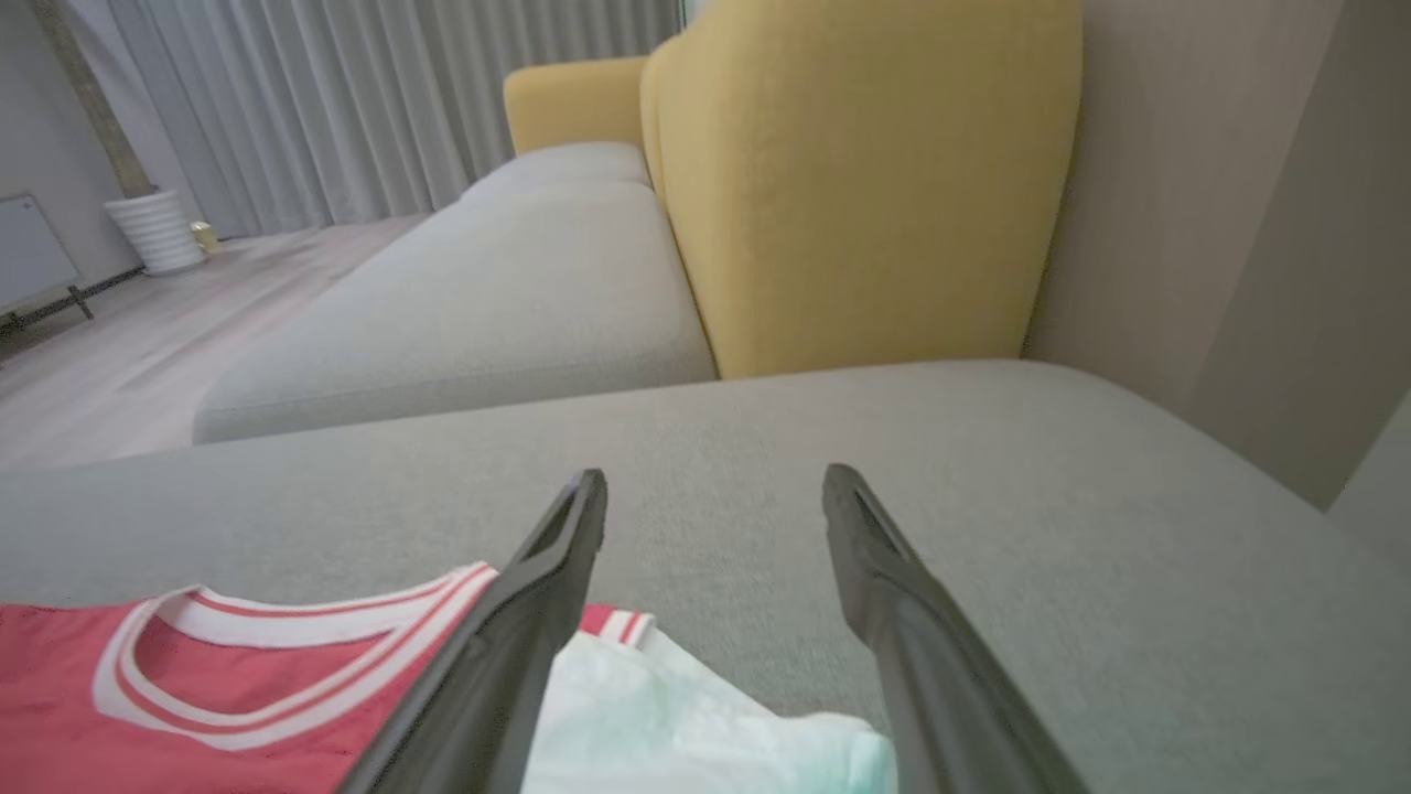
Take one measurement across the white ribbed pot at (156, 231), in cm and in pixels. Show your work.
Real size ~ 26.9 cm
Opposite edges: (132, 243), (185, 218)
Apparent size = sqrt((185 - 132)**2 + (243 - 218)**2) = 59 px
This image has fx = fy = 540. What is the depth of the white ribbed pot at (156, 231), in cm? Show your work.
Distance from the camera = focal length * real size / apparent size = 540 * 26.9 / 59 = 246.2 cm
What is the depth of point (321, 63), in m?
2.91
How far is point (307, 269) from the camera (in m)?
2.40
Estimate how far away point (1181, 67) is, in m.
0.37
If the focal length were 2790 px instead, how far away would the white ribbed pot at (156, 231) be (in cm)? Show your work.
Distance from the camera = focal length * real size / apparent size = 2790 * 26.9 / 59 = 1272.1 cm
